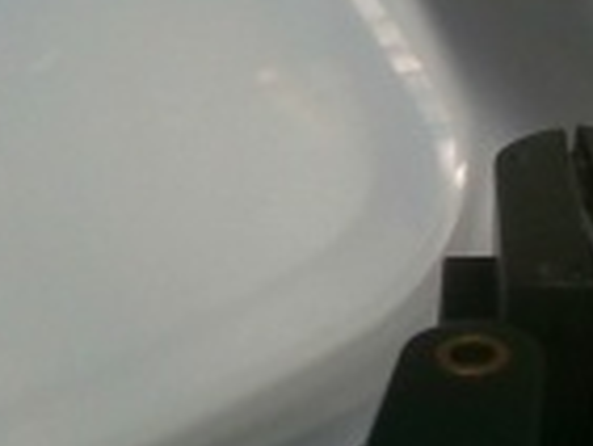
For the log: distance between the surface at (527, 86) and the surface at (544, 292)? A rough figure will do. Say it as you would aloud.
thirteen centimetres
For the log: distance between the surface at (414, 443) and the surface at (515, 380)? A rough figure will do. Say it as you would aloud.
one centimetre
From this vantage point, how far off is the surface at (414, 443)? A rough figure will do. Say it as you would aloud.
seven centimetres
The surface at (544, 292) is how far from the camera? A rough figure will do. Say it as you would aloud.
eight centimetres
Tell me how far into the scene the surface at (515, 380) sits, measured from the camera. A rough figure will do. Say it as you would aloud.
seven centimetres
